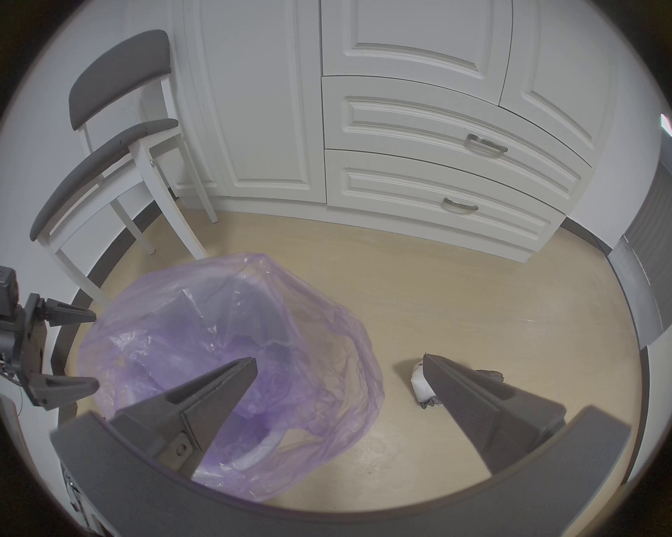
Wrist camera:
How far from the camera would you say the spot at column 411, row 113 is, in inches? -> Its depth is about 12.1 inches.
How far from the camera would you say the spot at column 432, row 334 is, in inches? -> Its depth is about 15.4 inches.
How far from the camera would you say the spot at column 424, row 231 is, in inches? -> Its depth is about 22.1 inches.
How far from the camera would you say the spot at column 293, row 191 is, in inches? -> Its depth is about 22.0 inches.
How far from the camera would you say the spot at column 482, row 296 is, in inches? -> Its depth is about 17.5 inches.
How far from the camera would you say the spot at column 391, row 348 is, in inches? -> Its depth is about 14.8 inches.
